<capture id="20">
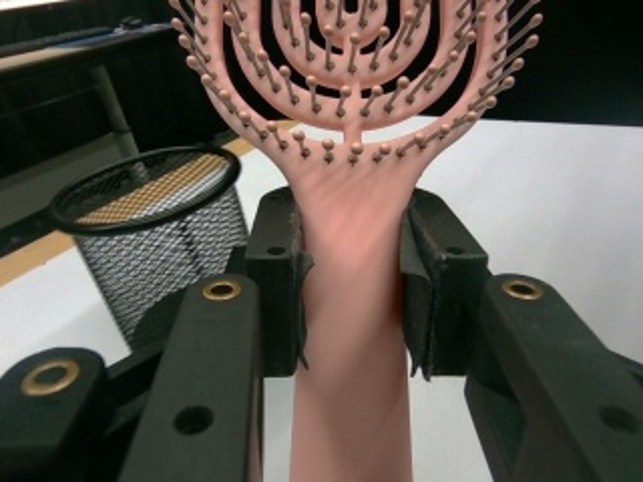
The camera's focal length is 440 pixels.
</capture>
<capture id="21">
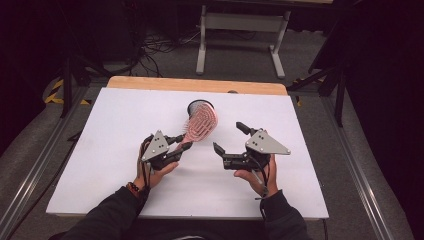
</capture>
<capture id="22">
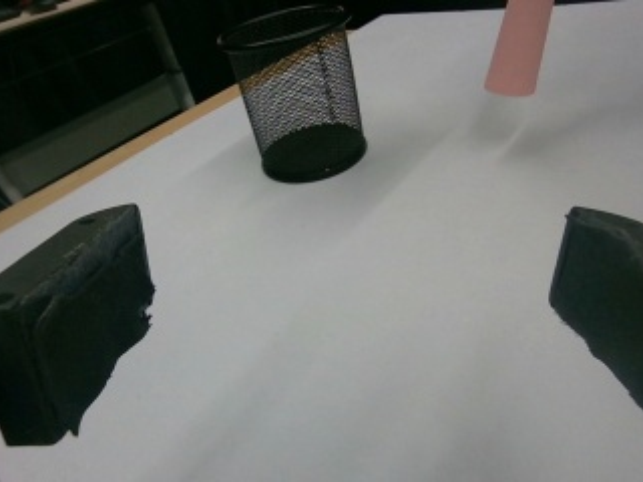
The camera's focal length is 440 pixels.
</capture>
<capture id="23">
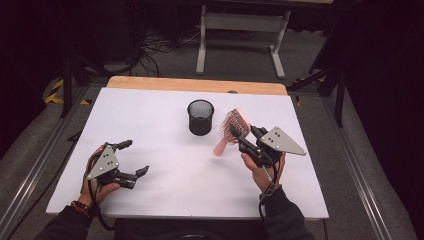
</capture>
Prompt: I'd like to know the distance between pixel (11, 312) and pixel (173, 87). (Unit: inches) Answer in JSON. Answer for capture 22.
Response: {"estimate_in": 76.5}

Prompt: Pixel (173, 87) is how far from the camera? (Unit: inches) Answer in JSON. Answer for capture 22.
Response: {"estimate_in": 70.9}

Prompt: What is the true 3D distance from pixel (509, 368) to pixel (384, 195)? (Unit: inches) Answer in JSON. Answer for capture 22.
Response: {"estimate_in": 5.5}

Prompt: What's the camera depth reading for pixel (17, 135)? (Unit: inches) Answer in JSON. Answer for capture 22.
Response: {"estimate_in": 58.8}

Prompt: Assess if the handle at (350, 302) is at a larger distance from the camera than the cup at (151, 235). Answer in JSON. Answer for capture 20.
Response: {"estimate": false}

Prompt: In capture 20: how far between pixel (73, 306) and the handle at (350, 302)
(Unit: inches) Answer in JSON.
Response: {"estimate_in": 10.9}

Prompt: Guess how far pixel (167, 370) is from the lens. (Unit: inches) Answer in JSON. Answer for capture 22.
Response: {"estimate_in": 8.1}

